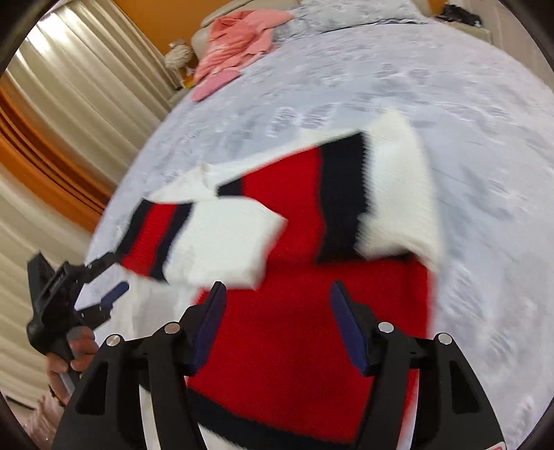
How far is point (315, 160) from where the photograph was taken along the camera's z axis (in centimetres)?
22.9

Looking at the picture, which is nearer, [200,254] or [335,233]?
[335,233]

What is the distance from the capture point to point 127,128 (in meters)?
1.270

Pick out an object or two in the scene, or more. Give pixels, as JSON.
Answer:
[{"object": "grey butterfly bedspread", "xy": [467, 104]}]

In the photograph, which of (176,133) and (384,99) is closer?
(384,99)

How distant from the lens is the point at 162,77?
1.527 m

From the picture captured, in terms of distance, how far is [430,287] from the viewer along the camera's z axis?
128 mm

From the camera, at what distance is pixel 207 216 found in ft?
0.908

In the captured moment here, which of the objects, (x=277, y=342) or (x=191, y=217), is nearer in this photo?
(x=277, y=342)

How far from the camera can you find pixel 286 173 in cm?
24.1

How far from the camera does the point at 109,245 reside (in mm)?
480

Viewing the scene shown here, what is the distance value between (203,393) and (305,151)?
0.299 metres

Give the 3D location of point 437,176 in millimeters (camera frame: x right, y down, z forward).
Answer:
(171, -61, 177)

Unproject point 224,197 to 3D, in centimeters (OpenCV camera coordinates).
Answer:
(-7.2, -4.9, 28.2)

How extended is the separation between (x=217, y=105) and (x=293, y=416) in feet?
2.556

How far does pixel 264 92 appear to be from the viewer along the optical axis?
0.487 meters

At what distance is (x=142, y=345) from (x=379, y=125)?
0.920 feet

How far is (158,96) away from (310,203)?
7.115 feet
